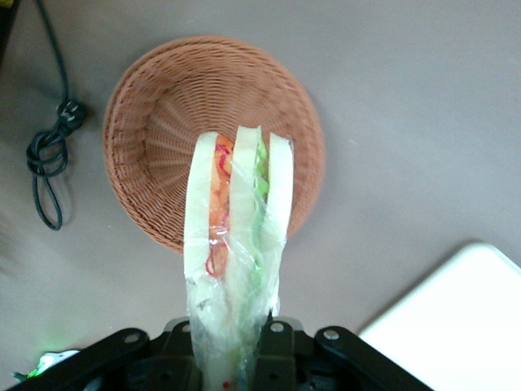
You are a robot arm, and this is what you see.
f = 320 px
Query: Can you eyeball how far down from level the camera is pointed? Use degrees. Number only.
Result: 71
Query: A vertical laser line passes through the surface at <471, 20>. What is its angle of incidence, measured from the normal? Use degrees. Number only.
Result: 0
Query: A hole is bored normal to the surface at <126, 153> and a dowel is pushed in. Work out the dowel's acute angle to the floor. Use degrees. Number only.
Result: 31
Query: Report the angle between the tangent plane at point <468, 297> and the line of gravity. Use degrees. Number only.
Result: 89
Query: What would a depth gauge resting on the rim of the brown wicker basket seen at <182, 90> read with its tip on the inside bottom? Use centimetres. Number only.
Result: 4.3
